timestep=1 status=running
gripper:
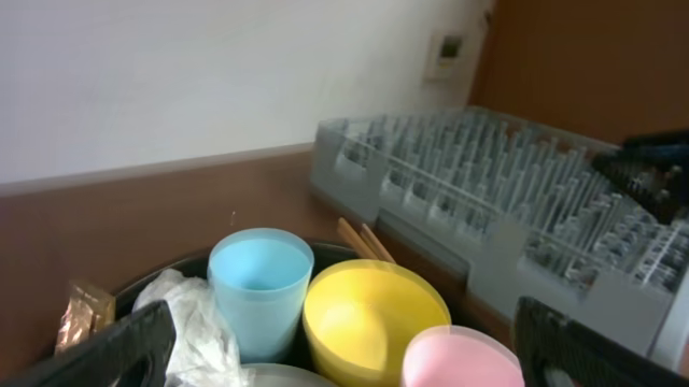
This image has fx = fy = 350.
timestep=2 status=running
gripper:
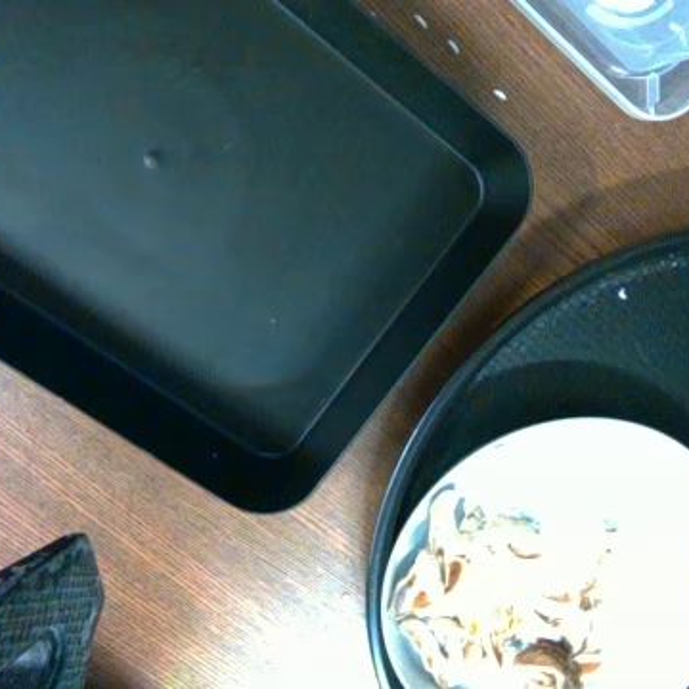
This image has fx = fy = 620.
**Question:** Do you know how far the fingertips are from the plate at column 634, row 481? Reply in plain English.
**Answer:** It measures 252 mm.

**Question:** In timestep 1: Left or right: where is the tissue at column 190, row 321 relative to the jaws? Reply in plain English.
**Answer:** Hmm, left.

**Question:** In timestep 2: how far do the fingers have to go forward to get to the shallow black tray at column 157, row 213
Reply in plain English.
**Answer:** Approx. 196 mm.

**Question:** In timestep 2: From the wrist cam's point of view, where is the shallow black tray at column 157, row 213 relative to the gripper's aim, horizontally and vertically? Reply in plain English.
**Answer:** Slide 108 mm left and 6 mm up.

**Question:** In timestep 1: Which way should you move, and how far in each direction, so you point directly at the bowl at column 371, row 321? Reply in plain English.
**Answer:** 23 mm right and 178 mm down.

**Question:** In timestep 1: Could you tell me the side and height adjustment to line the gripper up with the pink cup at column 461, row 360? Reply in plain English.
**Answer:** Roughly 75 mm right and 122 mm down.

